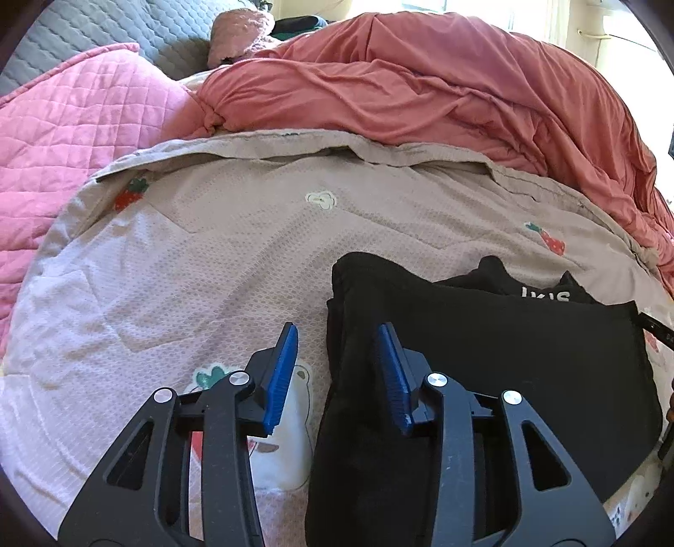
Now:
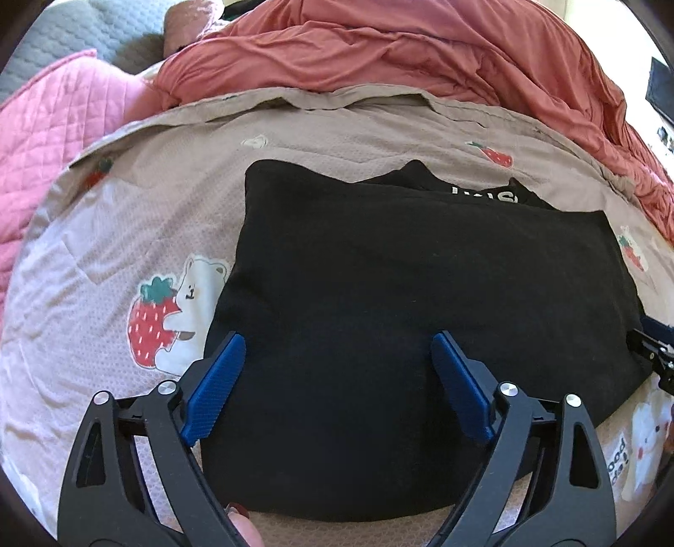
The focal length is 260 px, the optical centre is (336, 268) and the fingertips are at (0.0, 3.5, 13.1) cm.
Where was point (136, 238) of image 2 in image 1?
[183, 304]
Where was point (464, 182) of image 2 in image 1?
[529, 278]
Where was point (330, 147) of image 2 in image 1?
[407, 223]
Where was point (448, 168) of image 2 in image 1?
[514, 259]
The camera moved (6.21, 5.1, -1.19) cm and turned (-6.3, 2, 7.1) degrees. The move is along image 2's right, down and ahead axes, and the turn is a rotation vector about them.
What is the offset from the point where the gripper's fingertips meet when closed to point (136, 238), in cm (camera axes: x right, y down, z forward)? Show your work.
Same point in image 1: (183, 304)
Lens distortion: too large to triangulate
Estimated depth: about 18.3 cm
Right of the camera: about -18.1 cm
Down from the camera: about -2.8 cm
From the fingertips = (right, down, depth) - fingertips = (-18.1, -2.8, 18.3) - (0.0, 3.5, 13.1) = (-18.1, -6.3, 5.2) cm
Between the fingers? no
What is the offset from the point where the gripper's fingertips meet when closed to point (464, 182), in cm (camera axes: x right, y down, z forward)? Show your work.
Same point in image 1: (529, 278)
Lens distortion: too large to triangulate
Estimated depth: about 23.6 cm
Right of the camera: about 13.3 cm
Down from the camera: about -8.9 cm
From the fingertips = (right, down, depth) - fingertips = (13.3, -8.9, 23.6) - (0.0, 3.5, 13.1) = (13.3, -12.4, 10.5) cm
Between the fingers? no
